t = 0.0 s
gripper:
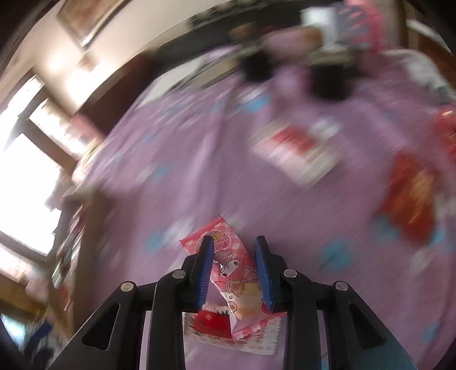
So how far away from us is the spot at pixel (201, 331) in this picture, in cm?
11 cm
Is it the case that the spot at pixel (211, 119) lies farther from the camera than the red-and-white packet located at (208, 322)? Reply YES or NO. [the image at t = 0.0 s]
YES
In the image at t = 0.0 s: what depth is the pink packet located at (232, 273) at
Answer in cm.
12 cm
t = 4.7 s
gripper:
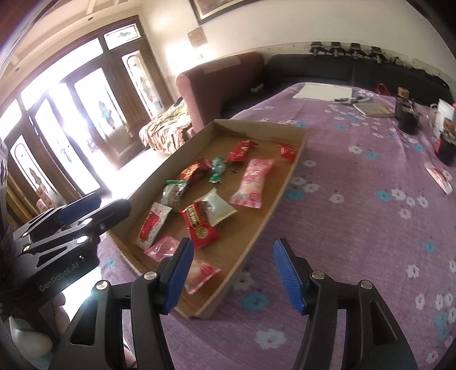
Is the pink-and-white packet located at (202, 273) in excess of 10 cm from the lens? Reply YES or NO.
YES
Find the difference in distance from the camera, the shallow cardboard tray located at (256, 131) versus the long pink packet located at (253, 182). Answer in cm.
9 cm
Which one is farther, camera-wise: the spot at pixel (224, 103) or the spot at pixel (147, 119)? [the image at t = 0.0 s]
the spot at pixel (147, 119)
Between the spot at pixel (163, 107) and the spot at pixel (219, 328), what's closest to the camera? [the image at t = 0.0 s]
the spot at pixel (219, 328)
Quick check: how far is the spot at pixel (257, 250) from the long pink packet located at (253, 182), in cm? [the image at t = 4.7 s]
9 cm
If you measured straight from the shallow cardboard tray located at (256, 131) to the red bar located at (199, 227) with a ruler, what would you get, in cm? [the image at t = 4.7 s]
21 cm
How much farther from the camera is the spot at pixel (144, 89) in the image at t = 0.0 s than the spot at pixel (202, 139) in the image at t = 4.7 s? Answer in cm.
89 cm
